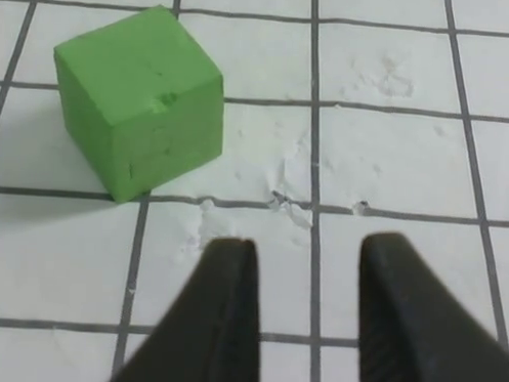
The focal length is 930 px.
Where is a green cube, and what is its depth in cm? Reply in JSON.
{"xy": [138, 72], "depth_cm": 24.6}
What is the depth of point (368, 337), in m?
0.107
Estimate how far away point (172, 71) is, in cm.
24.7
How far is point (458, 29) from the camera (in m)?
0.320
